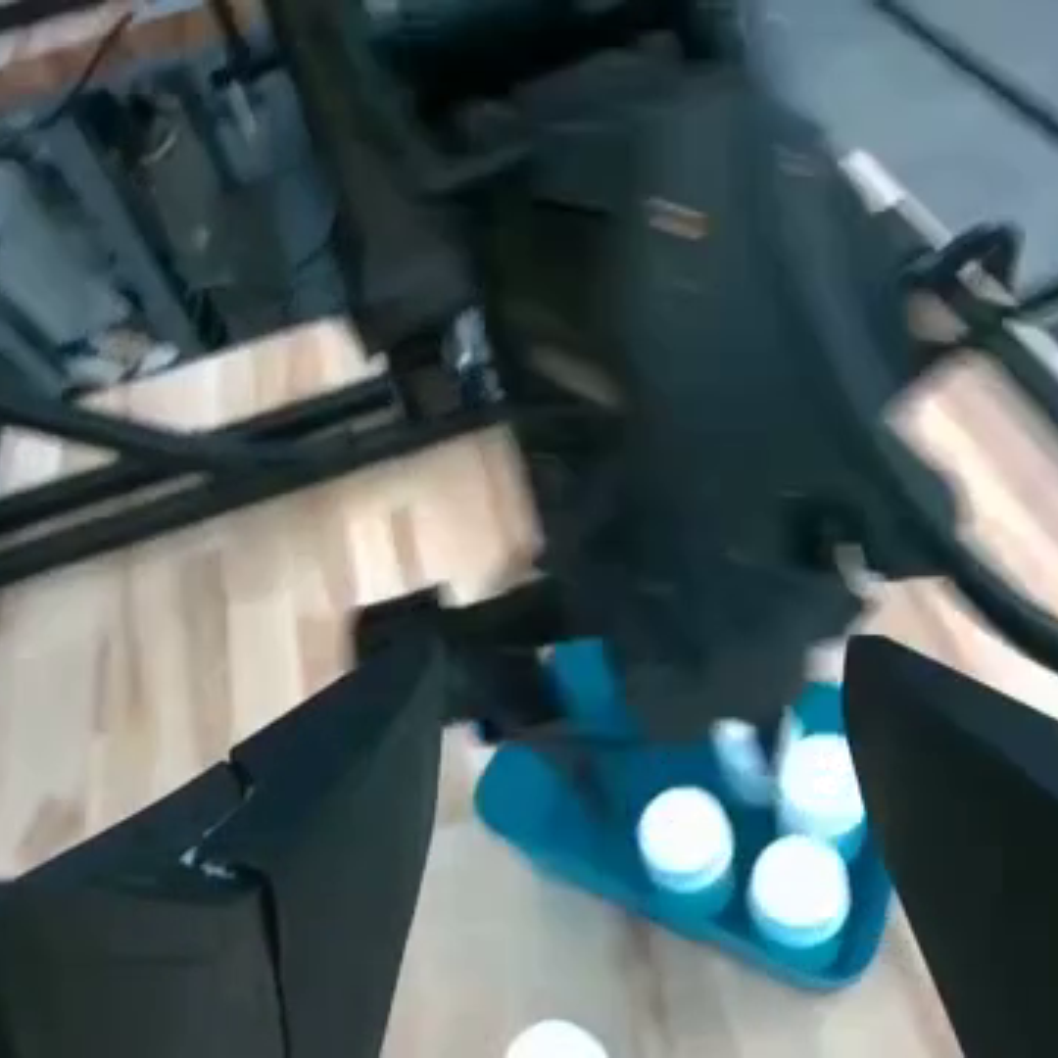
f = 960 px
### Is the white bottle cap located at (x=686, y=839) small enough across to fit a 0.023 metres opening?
No

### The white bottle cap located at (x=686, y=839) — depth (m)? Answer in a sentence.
Relative to the camera, the white bottle cap located at (x=686, y=839) sits at a depth of 0.408 metres.

